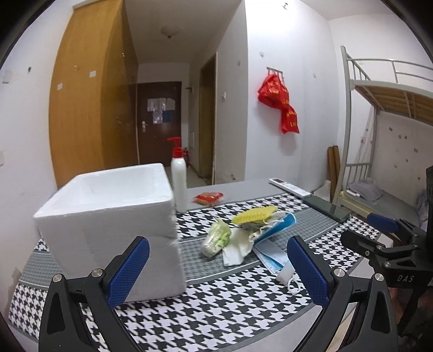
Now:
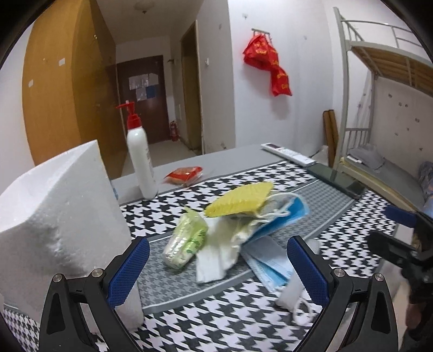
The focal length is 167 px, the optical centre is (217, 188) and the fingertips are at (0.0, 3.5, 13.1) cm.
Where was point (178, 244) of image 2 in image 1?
[212, 240]
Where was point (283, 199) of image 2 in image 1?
[282, 215]
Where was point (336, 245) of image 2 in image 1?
[319, 250]
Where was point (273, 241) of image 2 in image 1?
[274, 245]
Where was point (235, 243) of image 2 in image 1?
[251, 239]
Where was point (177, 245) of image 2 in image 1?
[212, 240]
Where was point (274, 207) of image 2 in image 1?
[276, 219]
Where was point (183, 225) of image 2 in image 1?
[216, 229]
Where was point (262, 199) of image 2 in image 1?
[269, 214]
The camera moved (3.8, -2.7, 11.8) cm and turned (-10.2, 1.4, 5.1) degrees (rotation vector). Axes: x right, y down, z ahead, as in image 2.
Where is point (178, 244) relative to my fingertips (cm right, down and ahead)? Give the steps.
In image 1: (212, 240)
Lens distortion: small
Without the rotation = (212, 240) rotated by (10.2, -1.4, -5.1) degrees = (211, 209)
Shift in y = 209 - 244 = -35 px
Pixels from centre = 209 - 188 = 21 px
Depth = (focal length * move down - pixels from centre * move ahead) / shift = (167 * (-2.7) - 21 * 11.8) / (-35) = (-450.9 - 247.8) / (-35) = -698.7 / (-35) = 20.0 cm
Right of the camera ≈ -5.0 cm
Down from the camera ≈ 7.1 cm
Offset = (right, down, depth) - fingertips = (-5.0, 7.1, 20.0) - (0.0, 3.5, 13.1) = (-5.0, 3.6, 6.9) cm
If I closed now, would that point be between the fingertips? no
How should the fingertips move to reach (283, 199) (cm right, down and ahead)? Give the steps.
In image 1: (282, 215)
Lens distortion: too large to triangulate
Estimated depth ≈ 18.7 cm
Right of the camera ≈ 7.8 cm
Down from the camera ≈ 1.2 cm
Offset = (right, down, depth) - fingertips = (7.8, 1.2, 18.7) - (0.0, 3.5, 13.1) = (7.8, -2.3, 5.6) cm
If I closed now, would that point be between the fingertips? no
